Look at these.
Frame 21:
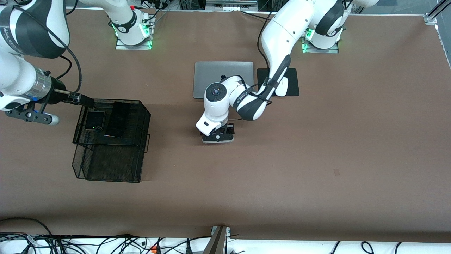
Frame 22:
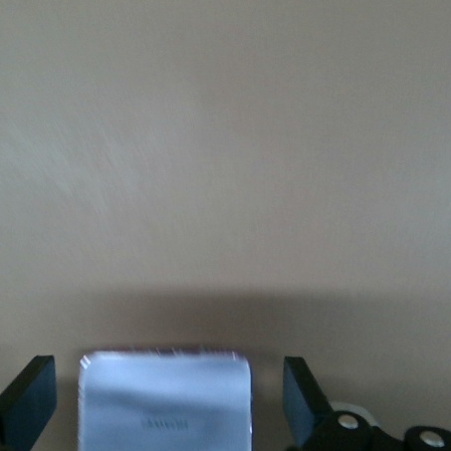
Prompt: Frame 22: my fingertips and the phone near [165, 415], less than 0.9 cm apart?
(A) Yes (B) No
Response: (B) No

